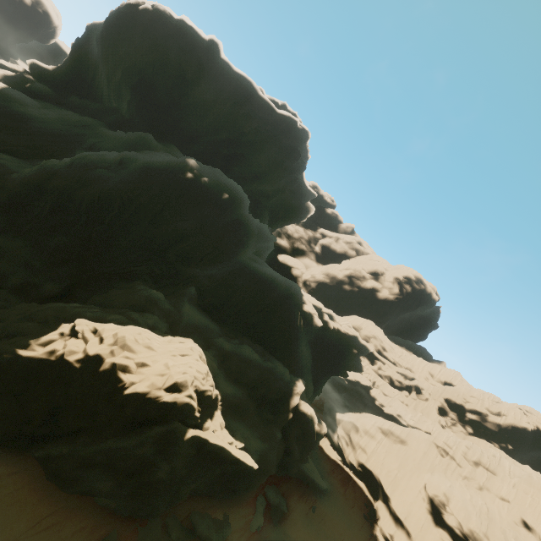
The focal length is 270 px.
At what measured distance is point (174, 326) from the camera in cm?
2306

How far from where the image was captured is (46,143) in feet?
109

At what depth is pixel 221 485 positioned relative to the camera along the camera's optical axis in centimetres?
2183

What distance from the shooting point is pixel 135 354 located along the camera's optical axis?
15578mm

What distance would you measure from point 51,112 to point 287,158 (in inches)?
1414

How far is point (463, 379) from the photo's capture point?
216 ft

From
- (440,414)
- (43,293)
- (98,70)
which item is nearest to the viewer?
(43,293)

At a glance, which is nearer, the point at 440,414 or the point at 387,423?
the point at 387,423

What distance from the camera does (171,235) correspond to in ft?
96.6

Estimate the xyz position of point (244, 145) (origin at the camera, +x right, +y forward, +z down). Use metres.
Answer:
(-4.17, 43.75, -20.17)

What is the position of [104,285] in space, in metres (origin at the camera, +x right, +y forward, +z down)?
(-16.53, 26.92, 1.47)

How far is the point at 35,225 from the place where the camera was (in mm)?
25375

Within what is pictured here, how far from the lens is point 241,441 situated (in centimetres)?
2009

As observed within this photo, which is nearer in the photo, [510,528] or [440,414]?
[510,528]

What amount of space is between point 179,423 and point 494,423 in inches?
2442

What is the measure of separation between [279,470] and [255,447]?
468 inches

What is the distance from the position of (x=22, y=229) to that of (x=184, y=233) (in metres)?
14.6

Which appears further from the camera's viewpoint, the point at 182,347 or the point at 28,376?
the point at 182,347

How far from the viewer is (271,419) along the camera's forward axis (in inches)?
1006

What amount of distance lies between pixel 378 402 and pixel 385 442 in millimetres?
9841

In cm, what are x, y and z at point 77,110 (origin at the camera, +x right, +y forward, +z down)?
(-3041, 4259, -2522)

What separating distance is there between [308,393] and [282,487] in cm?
1037

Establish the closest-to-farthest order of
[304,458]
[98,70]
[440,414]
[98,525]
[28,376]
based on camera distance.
1. [28,376]
2. [98,525]
3. [304,458]
4. [98,70]
5. [440,414]
